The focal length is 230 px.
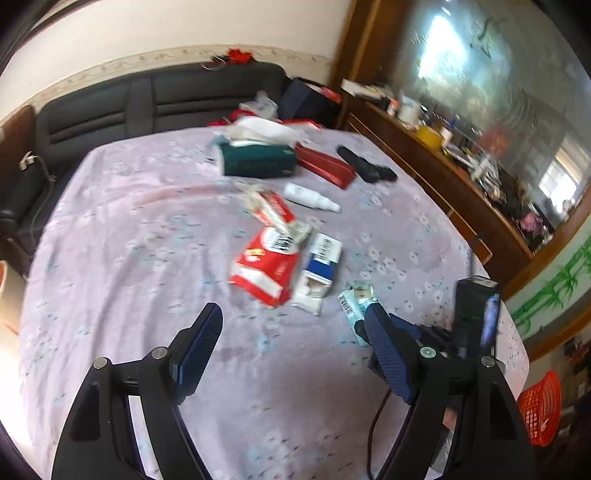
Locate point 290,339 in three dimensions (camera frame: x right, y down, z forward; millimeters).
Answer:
(-3, 106, 244)

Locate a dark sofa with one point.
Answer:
(110, 108)

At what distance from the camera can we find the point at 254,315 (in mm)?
253

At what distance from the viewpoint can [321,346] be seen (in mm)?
244

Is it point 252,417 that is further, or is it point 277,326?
point 277,326

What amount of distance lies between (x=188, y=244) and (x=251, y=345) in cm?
16.4

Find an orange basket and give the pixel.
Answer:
[543,410]

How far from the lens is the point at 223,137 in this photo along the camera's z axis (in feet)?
1.284

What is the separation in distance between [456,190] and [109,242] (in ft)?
2.935

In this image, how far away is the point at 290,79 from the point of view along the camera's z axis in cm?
115.8

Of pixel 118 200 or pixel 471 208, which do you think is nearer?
pixel 118 200

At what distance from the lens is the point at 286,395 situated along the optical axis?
7.84 inches

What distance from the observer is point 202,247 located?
298 millimetres

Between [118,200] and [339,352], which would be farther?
[118,200]

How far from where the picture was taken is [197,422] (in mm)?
158

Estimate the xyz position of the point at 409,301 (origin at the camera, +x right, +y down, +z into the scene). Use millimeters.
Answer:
(179, 85, 310)

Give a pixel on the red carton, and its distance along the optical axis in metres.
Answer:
[264, 265], 0.270 metres

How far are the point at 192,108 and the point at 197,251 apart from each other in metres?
1.193

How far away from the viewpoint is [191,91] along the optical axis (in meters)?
0.987

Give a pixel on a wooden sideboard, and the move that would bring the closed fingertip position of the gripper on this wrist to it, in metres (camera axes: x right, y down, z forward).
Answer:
(442, 172), offset (0.507, -0.283, 0.490)

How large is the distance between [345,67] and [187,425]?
1593mm
